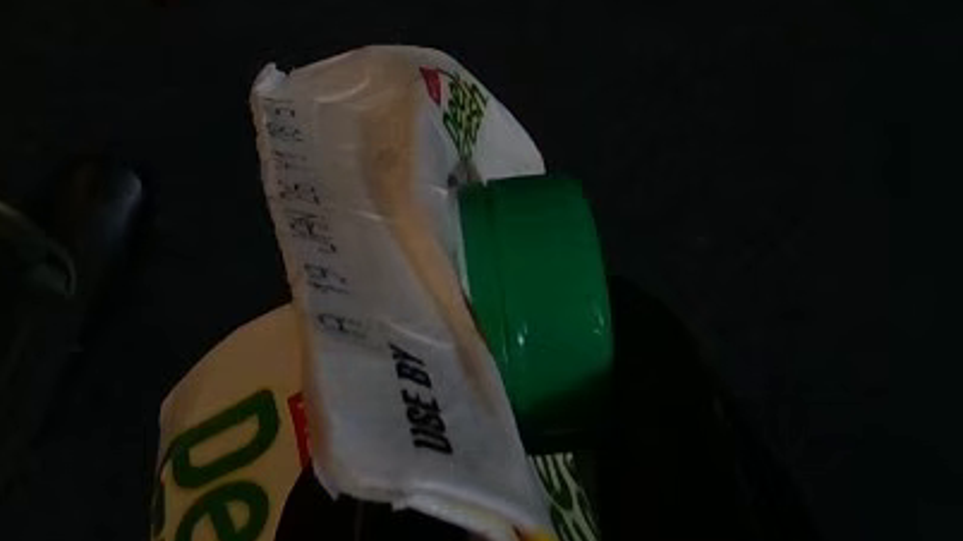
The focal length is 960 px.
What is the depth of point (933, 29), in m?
0.788
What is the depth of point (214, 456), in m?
0.116
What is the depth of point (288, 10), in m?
0.634
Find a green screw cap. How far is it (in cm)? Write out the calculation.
Pixel: (533, 257)
Edges: (518, 177), (563, 449)
Apparent span = √((563 - 518)² + (449 - 177)²) = 276 px
Real span ≈ 2.5 cm
Depth = focal length · real span / apparent span = 960 · 2.5 / 276 = 8.7 cm
